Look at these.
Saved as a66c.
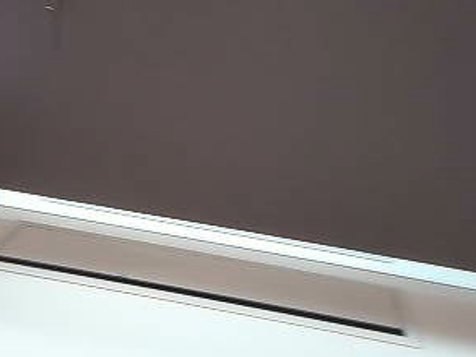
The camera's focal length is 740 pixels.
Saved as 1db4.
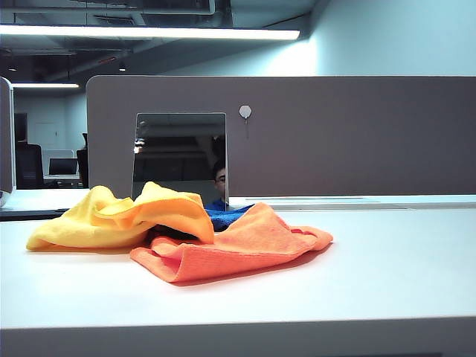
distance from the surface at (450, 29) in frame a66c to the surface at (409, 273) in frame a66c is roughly 0.253 metres
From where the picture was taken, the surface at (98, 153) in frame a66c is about 0.751 metres away.
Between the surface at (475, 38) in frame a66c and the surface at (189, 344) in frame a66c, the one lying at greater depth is the surface at (475, 38) in frame a66c.
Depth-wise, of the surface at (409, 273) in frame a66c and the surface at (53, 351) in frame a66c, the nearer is the surface at (53, 351) in frame a66c.
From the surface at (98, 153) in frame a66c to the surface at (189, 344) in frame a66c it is 0.261 metres.
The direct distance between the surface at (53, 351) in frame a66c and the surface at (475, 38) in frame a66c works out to 0.461 metres.
